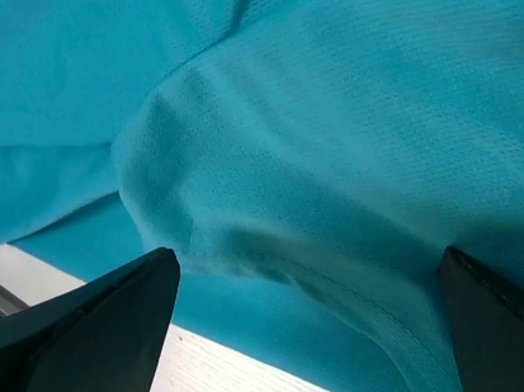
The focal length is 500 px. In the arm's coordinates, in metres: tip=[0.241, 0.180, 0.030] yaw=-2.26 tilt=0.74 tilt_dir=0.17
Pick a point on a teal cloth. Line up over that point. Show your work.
Teal cloth: at (307, 91)
Where the gripper would land: (339, 241)
Gap right in the image: about -0.012 m
Gap up in the image: about 0.047 m
Image right, in the arm's axes = (cos(yaw), sin(yaw)) = (cos(-2.26), sin(-2.26)) = (-0.636, -0.772)
Image up, in the arm's axes = (-sin(yaw), cos(yaw)) = (0.772, -0.636)
Move = gap right * image right + gap up * image up = -0.012 * (-0.636, -0.772) + 0.047 * (0.772, -0.636) = (0.044, -0.021) m
Goal = tip + move = (0.241, 0.180) + (0.044, -0.021) = (0.285, 0.159) m
Length of the move = sqrt(0.044^2 + (-0.021)^2) = 0.049 m
Lined up to begin with (within 0.02 m)? 0.049 >= 0.02, so no
